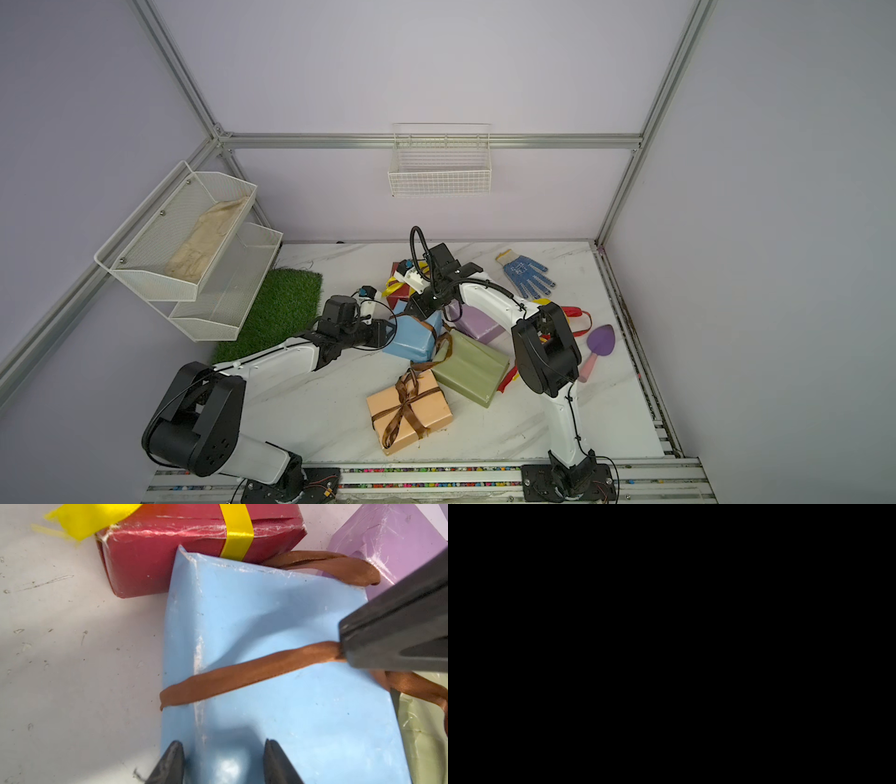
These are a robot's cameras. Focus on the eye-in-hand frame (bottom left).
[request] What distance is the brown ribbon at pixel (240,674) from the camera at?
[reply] ~0.094 m.
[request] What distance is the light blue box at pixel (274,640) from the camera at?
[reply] ~0.112 m.
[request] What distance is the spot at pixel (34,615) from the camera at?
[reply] ~0.143 m.
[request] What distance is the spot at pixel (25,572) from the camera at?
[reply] ~0.146 m.
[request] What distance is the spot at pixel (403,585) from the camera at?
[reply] ~0.067 m.
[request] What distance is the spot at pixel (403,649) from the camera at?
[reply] ~0.071 m.
